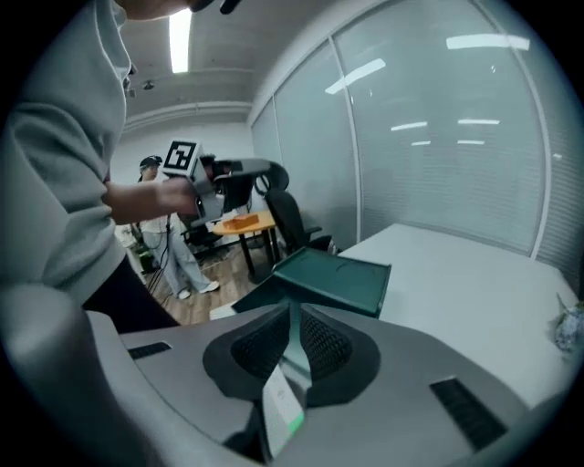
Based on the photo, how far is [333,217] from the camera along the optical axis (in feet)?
4.413

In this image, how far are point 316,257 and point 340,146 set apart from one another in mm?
1090

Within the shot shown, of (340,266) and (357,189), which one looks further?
(357,189)

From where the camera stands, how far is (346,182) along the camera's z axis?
1086 mm

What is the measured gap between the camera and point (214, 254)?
2744mm

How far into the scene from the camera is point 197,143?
6.95 inches

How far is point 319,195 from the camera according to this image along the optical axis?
4.698 feet

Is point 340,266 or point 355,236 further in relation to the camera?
point 355,236

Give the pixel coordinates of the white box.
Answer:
(279, 405)

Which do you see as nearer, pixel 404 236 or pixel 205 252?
pixel 404 236

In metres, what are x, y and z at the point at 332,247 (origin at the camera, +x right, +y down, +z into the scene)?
(0.343, 0.119, 1.154)

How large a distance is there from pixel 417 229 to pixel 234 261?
2.506 meters

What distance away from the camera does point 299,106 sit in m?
1.226

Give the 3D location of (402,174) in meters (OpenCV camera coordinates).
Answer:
(0.683, -0.368, 0.683)

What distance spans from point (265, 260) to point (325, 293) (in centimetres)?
206.7

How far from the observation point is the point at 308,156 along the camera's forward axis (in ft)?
4.562

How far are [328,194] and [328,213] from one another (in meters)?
0.200

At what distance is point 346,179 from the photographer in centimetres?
107.7
